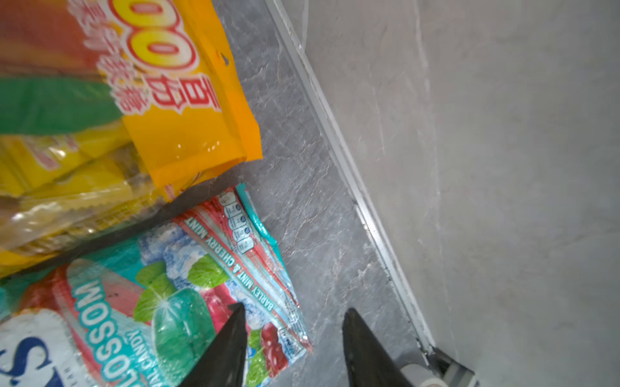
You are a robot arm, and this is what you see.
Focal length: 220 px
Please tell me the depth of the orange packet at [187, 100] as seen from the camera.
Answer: 9.7 centimeters
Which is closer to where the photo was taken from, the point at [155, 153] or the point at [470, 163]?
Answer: The point at [155, 153]
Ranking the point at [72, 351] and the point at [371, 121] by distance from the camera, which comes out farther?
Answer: The point at [371, 121]
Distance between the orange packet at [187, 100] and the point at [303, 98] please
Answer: 12.3 centimeters
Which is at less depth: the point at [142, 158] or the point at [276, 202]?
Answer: The point at [142, 158]
